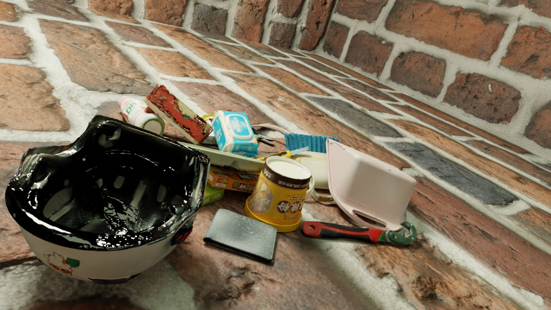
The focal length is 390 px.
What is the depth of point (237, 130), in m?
0.989
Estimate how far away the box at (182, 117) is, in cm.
96.6
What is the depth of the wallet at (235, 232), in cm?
69.8
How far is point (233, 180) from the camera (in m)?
0.828
